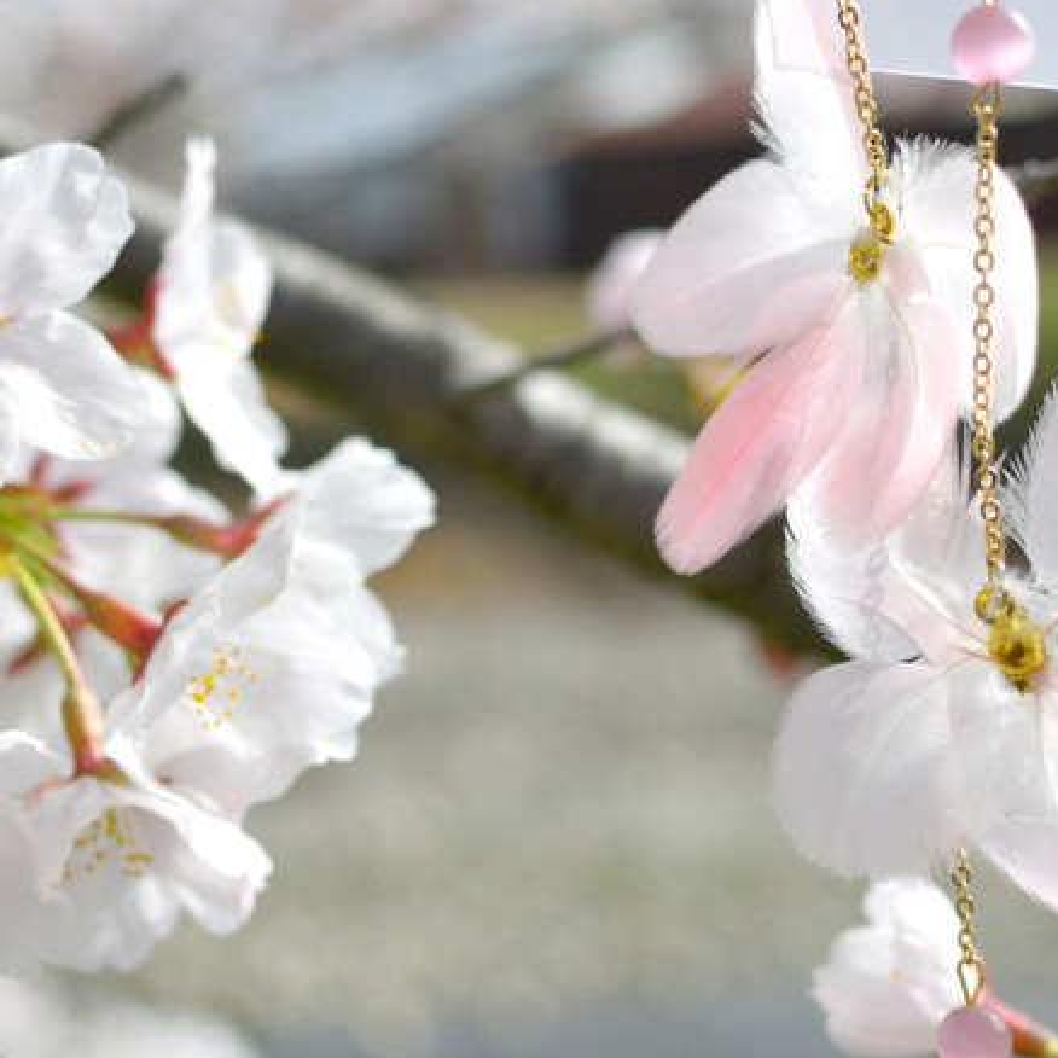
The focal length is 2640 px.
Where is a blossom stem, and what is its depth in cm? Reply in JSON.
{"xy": [76, 684], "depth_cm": 23.0}
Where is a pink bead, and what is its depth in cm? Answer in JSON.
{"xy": [991, 44], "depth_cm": 20.1}
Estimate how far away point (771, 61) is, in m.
0.21
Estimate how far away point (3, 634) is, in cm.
25.3
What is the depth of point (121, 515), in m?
0.25
